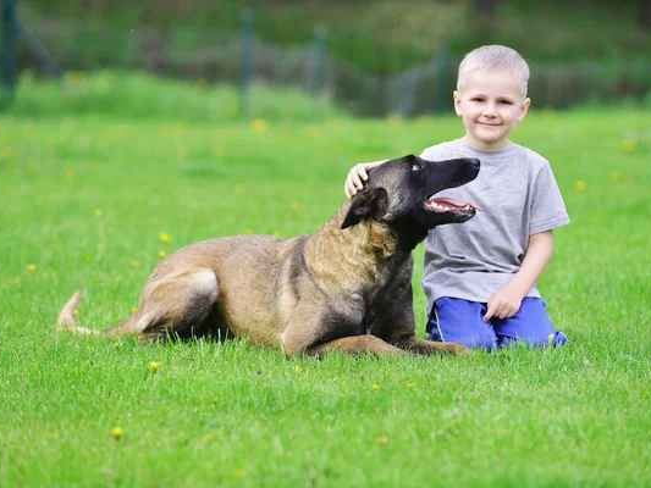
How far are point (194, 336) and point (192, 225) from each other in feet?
11.9

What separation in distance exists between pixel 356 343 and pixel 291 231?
152 inches

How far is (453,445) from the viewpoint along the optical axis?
3.38 meters

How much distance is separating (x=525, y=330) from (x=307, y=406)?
1.74 m

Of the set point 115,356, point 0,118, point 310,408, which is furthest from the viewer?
point 0,118

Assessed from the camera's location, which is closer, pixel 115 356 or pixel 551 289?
pixel 115 356

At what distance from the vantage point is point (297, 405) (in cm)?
390

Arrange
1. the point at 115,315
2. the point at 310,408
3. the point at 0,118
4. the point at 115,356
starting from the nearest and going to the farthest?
the point at 310,408 → the point at 115,356 → the point at 115,315 → the point at 0,118

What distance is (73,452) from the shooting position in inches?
134

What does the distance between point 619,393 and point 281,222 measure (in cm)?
541

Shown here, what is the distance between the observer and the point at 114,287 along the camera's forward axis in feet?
21.8

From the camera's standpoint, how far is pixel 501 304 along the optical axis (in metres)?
5.10

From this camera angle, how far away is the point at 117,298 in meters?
6.46

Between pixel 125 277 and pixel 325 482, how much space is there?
13.8 feet

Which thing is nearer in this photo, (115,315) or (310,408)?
(310,408)

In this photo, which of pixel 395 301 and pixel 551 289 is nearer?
pixel 395 301

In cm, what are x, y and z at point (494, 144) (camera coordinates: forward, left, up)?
(532, -102, 60)

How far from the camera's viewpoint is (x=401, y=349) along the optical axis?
4.83 metres

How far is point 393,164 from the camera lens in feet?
15.9

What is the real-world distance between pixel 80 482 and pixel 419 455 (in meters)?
1.24

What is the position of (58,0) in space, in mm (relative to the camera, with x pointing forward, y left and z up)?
(32597, 9887, 9007)

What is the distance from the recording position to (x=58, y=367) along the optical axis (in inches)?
179

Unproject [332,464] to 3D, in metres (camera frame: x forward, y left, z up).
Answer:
(3.22, -0.03, -0.81)
